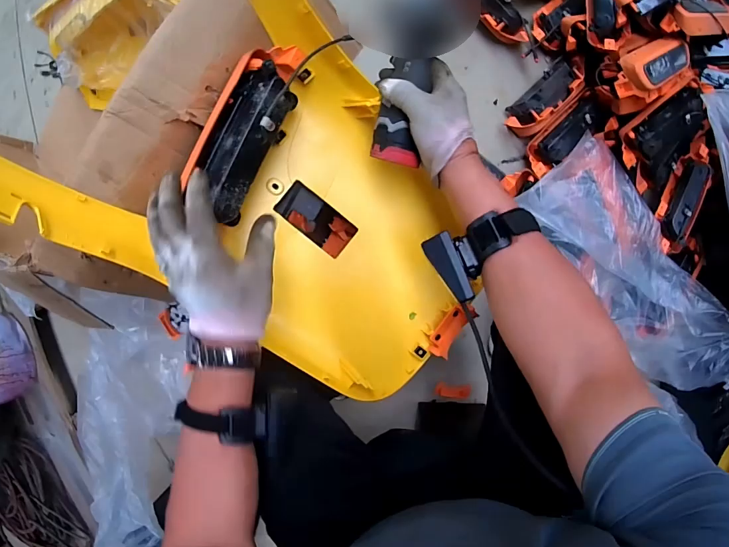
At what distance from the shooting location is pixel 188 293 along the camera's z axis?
1.048ft

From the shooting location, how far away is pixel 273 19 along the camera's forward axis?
0.39 meters

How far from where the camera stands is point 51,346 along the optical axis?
96.9 cm

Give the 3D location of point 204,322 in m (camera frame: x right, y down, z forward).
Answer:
(-0.134, 0.043, 0.326)

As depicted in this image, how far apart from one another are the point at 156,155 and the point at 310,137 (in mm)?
192

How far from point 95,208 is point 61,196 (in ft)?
0.14

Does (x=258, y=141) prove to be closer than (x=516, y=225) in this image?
No

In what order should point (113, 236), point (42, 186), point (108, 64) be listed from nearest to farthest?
1. point (42, 186)
2. point (113, 236)
3. point (108, 64)

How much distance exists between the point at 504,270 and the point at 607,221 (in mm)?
503

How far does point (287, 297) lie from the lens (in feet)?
1.61

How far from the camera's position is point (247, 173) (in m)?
0.42

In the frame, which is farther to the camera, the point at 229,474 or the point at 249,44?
the point at 249,44

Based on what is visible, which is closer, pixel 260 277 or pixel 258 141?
pixel 260 277

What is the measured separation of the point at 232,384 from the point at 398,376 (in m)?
0.23

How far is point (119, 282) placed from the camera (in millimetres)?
470

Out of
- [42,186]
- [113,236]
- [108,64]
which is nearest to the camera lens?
[42,186]

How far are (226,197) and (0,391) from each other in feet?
3.25

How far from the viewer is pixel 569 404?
27.1 cm

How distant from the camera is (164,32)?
35.5 cm

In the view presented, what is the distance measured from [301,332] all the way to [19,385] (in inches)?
38.98

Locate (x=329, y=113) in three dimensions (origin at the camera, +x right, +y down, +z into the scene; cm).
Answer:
(-3.9, -19.8, 48.0)

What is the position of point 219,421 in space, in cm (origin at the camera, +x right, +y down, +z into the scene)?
(-12.5, 13.5, 33.1)

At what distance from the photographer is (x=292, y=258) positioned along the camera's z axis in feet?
1.64
